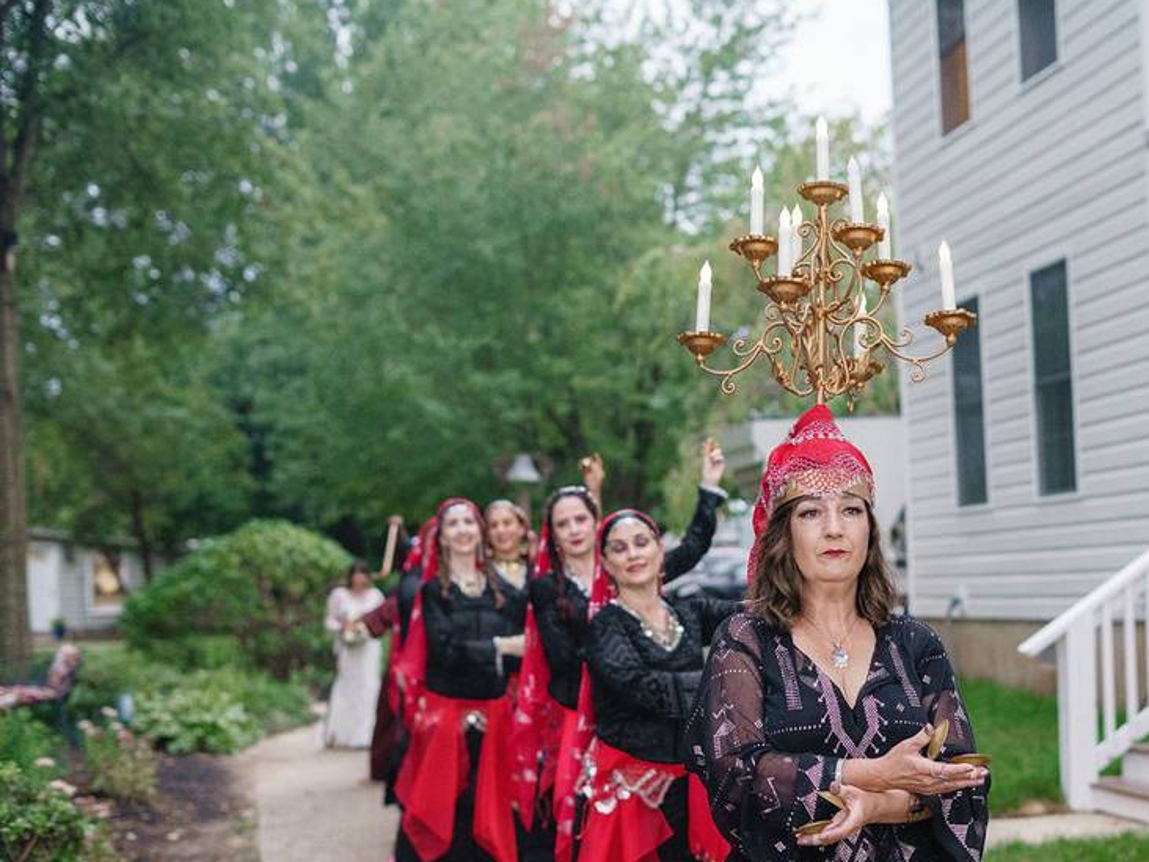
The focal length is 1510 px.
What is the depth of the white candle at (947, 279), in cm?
406.6
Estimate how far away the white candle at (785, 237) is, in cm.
411.3
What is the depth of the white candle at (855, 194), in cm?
407.4
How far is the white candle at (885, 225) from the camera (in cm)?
421.1
